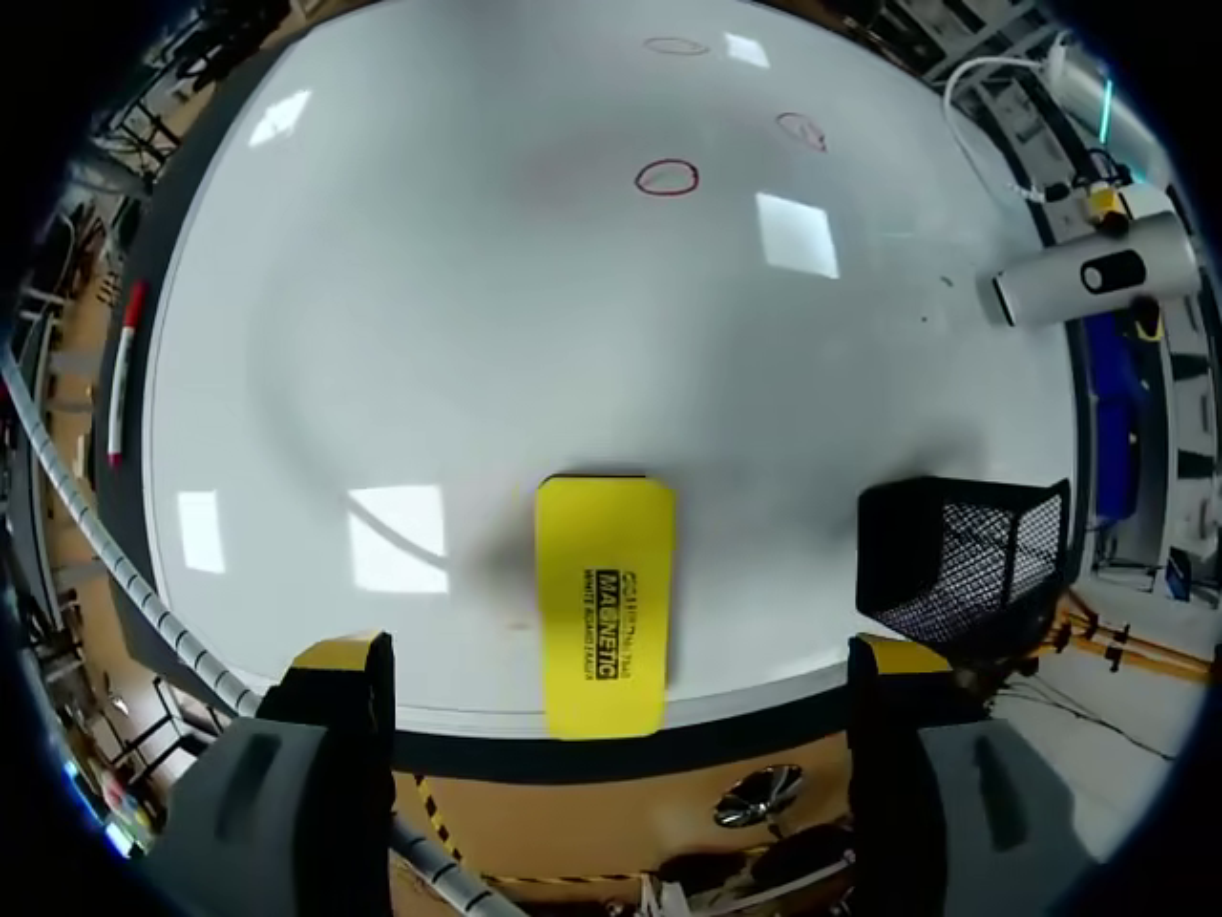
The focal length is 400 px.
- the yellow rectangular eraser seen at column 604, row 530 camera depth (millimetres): 140
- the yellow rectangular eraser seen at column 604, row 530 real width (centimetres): 4.7
